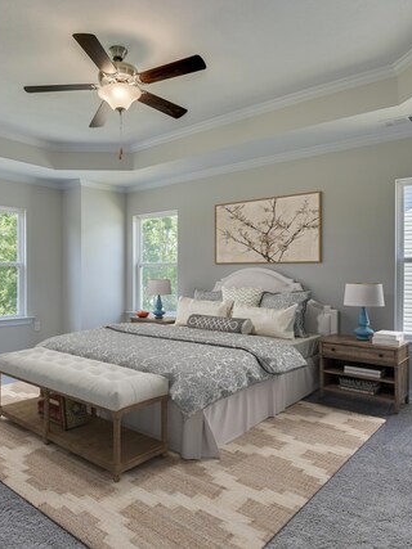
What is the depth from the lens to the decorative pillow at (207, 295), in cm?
503.1
